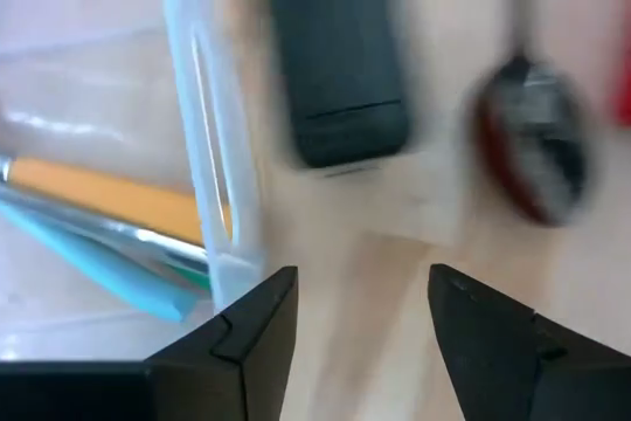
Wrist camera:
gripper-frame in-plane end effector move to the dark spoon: right: 59 millimetres, up: 39 millimetres
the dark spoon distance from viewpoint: 129 millimetres
